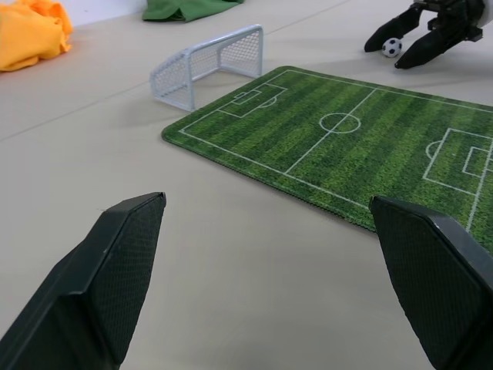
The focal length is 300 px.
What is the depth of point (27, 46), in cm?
43.2
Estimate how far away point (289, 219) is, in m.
0.175
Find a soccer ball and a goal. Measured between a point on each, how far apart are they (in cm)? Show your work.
Soccer ball: pixel (393, 46), depth ≈ 36.8 cm
Goal: pixel (214, 59), depth ≈ 37.0 cm
Offset across the image ≈ 22.0 cm
Depth offset = 37.0 - 36.8 = 0.2 cm
Total distance = √(offset across the image² + depth offset²) = √(22.0² + 0.2²) = 22.0 cm
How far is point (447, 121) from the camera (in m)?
0.241
